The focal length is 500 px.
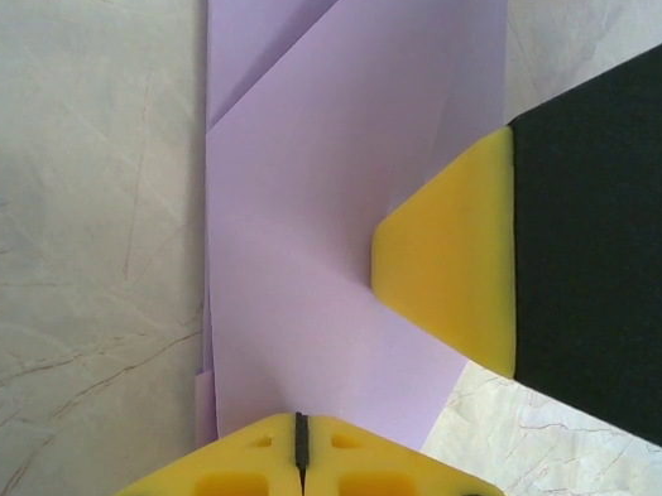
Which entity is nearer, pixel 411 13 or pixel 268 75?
pixel 268 75

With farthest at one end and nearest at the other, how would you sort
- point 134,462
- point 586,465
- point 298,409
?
1. point 586,465
2. point 298,409
3. point 134,462

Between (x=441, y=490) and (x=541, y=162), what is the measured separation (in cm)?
4.5

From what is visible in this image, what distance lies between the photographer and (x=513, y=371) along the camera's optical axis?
7.0 centimetres

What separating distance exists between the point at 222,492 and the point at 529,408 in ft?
0.427

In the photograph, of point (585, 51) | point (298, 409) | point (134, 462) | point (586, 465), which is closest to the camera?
point (134, 462)

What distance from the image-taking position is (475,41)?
0.140 meters

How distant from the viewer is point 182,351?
0.296 ft

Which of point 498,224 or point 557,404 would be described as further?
point 557,404

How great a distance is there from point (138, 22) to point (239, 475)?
0.244 feet

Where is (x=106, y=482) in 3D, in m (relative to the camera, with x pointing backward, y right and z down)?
(-0.083, -0.039, 0.041)

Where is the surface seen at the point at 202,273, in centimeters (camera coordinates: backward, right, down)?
(-9.2, -2.4, 0.5)

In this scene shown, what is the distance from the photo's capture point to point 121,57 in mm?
81

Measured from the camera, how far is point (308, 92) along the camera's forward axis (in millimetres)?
105

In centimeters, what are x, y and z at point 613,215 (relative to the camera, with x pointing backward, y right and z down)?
(-6.4, 3.5, -0.4)

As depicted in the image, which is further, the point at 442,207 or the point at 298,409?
the point at 298,409

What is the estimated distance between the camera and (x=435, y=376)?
0.447 ft

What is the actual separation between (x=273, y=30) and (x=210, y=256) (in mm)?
47

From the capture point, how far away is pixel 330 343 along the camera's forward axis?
11.3 centimetres

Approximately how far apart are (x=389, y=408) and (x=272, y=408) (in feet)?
0.117

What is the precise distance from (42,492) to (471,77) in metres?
0.138

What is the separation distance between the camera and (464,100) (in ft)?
0.454

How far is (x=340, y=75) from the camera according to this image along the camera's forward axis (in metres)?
0.111
